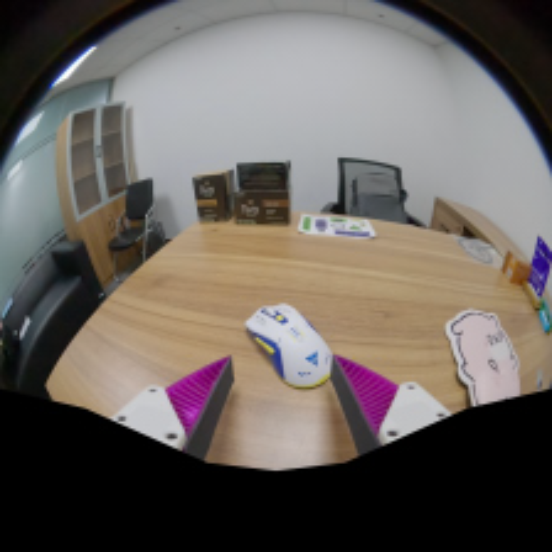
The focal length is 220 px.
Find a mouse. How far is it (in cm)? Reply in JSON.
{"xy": [299, 356], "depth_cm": 20.8}
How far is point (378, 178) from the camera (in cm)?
107.0
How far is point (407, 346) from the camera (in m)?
0.233
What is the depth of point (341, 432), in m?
0.157
